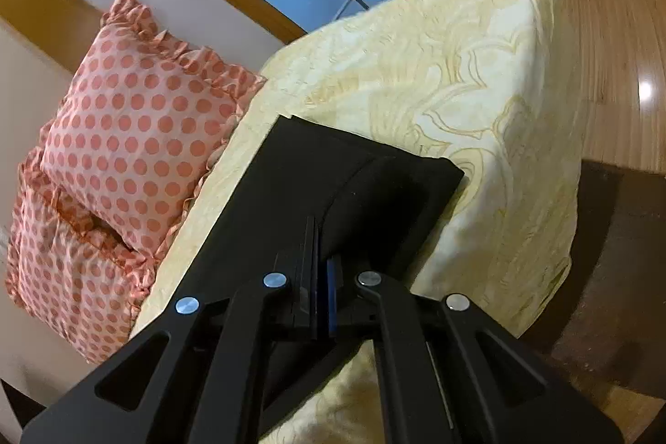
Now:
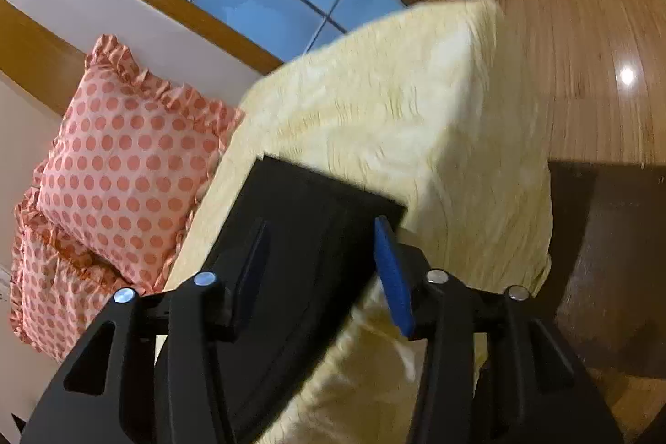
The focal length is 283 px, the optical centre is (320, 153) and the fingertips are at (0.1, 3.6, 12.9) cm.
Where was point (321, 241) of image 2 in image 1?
[365, 209]
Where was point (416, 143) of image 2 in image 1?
[479, 109]
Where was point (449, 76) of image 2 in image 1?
[512, 43]
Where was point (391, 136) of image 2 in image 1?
[449, 100]
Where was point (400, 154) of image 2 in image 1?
[461, 119]
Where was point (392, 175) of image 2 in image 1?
[452, 141]
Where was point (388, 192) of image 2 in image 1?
[448, 157]
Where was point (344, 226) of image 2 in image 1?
[392, 193]
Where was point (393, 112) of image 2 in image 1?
[450, 76]
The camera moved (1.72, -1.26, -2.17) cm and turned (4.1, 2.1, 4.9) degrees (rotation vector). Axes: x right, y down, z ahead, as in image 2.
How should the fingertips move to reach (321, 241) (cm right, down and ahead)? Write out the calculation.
Match in image 1: (365, 209)
Lens distortion: small
Without the rotation = (365, 209) rotated by (-4.1, -2.1, -4.9) degrees = (361, 226)
Shift in x = 361 - 321 = 40 px
Pixels from centre = 361 - 320 = 41 px
Depth = (focal length * move right - pixels from centre * move ahead) / shift = (283 * 1.72 - 41 * (-2.17)) / 40 = (486.76 - (-88.97)) / 40 = 575.73 / 40 = 14.4 cm
Right of the camera ~ 0.0 cm
Down from the camera ~ 4.7 cm
From the fingertips = (right, down, depth) - fingertips = (0.0, 4.7, 14.4) - (0.1, 3.6, 12.9) = (-0.1, 1.1, 1.5) cm
Between the fingers? maybe
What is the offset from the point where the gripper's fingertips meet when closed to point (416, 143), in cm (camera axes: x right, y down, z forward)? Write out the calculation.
Match in image 1: (479, 109)
Lens distortion: too large to triangulate
Depth ~ 13.7 cm
Right of the camera ~ 4.8 cm
Down from the camera ~ -0.5 cm
From the fingertips = (right, down, depth) - fingertips = (4.8, -0.5, 13.7) - (0.1, 3.6, 12.9) = (4.7, -4.1, 0.8) cm
Between the fingers? no
